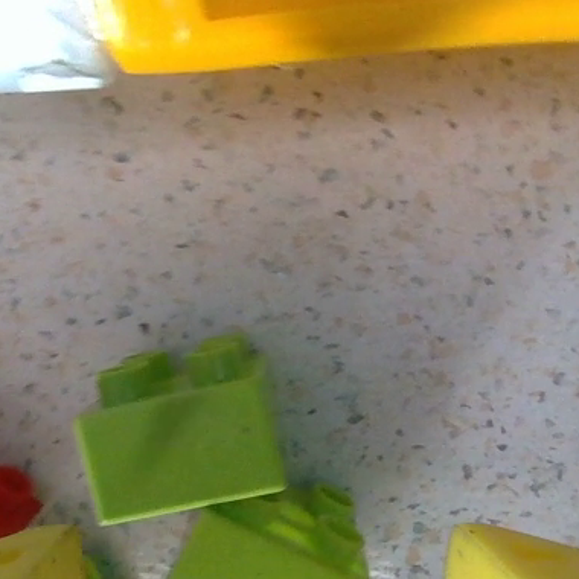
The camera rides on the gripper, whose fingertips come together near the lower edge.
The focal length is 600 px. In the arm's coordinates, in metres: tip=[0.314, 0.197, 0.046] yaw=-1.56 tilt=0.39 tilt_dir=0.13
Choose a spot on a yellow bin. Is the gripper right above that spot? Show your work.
Yellow bin: at (406, 25)
Spot straight below the gripper: (265, 544)
Offset right in the image: about 0.022 m
Offset up in the image: about 0.080 m
Image right, in the arm's axes = (cos(yaw), sin(yaw)) = (cos(-1.56), sin(-1.56)) = (0.011, -1.000)
Image up, in the arm's axes = (-sin(yaw), cos(yaw)) = (1.000, 0.011)
Move = offset right * image right + offset up * image up = 0.022 * (0.011, -1.000) + 0.080 * (1.000, 0.011) = (0.080, -0.021) m
Target = tip + move = (0.314, 0.197) + (0.080, -0.021) = (0.394, 0.176) m
Length of the move = sqrt(0.080^2 + (-0.021)^2) = 0.083 m
Lined up (within 0.02 m)? 0.083 >= 0.02, so no
